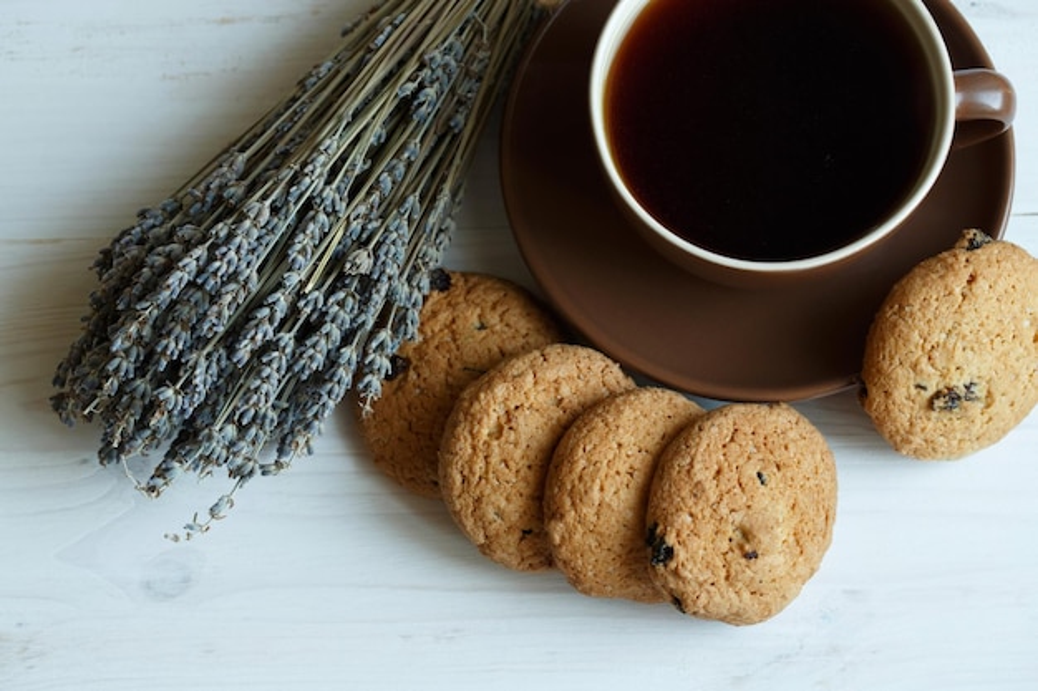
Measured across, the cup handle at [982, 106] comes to 1.6 centimeters.
